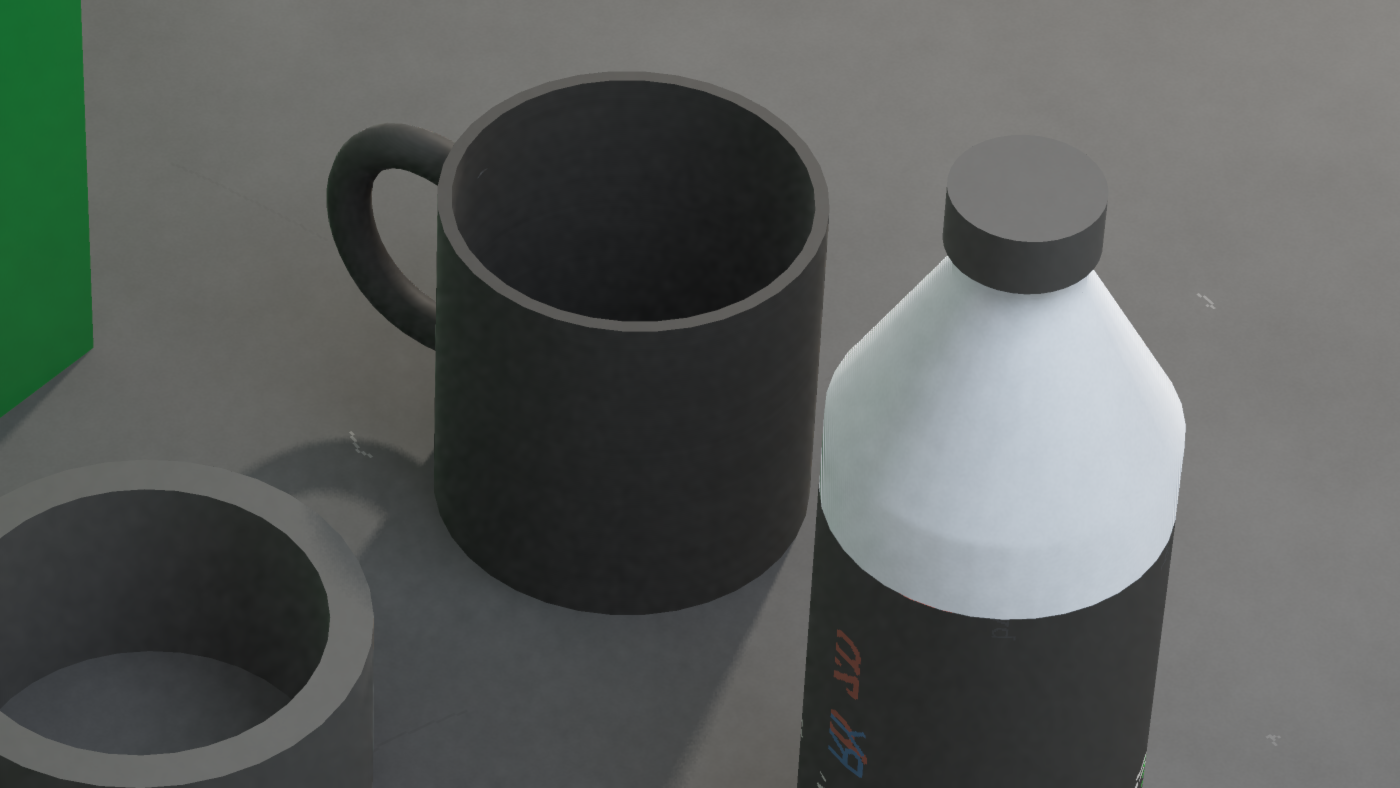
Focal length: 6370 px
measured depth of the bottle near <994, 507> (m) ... 1.19
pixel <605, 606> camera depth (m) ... 1.37
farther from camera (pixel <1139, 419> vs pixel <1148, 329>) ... pixel <1148, 329>
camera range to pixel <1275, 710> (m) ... 1.36
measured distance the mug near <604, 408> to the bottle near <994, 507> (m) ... 0.15
